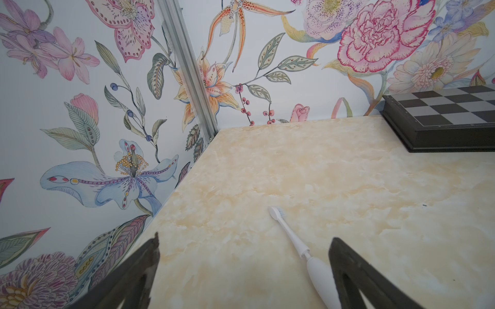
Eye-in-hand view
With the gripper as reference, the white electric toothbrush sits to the right.
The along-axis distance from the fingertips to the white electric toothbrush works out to 37 mm.
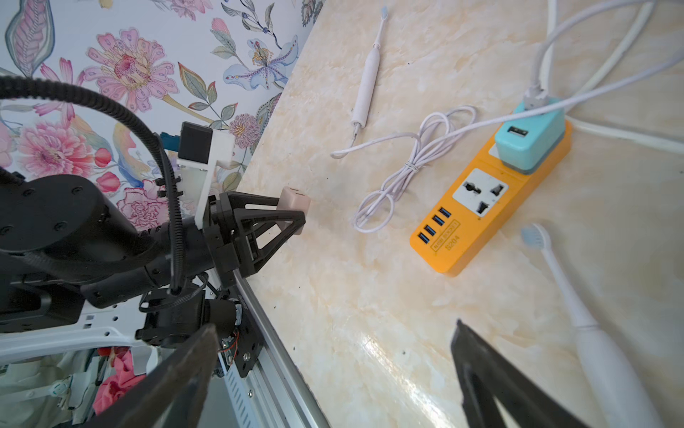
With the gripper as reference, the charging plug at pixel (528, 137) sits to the right.
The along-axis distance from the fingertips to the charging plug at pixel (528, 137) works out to 110 mm.
